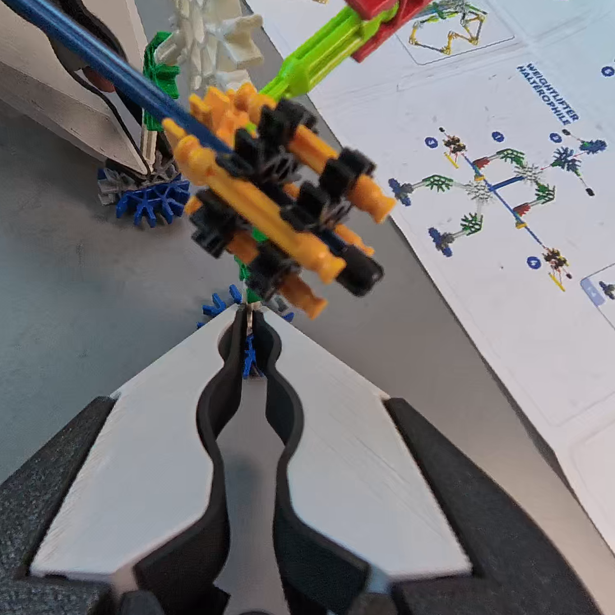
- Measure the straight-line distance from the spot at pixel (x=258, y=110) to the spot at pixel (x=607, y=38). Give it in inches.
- about 12.1 inches
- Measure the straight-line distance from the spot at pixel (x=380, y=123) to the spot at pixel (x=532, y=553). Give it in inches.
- about 8.7 inches
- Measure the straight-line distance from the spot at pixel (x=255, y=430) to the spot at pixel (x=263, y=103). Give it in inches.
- about 4.7 inches
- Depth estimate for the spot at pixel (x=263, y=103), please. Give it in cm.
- about 7.4 centimeters
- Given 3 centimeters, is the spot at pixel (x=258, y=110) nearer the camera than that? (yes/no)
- no
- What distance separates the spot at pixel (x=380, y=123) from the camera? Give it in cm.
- about 24.7 centimeters
